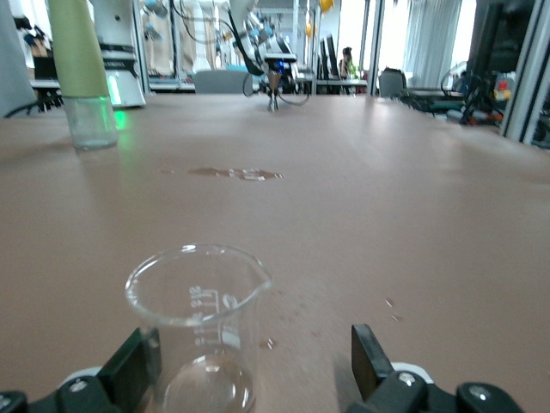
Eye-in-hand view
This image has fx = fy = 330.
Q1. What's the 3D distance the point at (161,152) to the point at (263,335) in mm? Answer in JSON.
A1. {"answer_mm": 443}

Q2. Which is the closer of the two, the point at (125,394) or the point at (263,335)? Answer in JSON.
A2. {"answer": "point at (125,394)"}

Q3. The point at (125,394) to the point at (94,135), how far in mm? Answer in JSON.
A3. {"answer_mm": 541}

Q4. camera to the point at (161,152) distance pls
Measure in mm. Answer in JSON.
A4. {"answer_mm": 552}

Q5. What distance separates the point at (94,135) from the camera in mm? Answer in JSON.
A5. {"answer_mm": 557}

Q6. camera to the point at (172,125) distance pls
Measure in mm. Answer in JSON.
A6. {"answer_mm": 811}

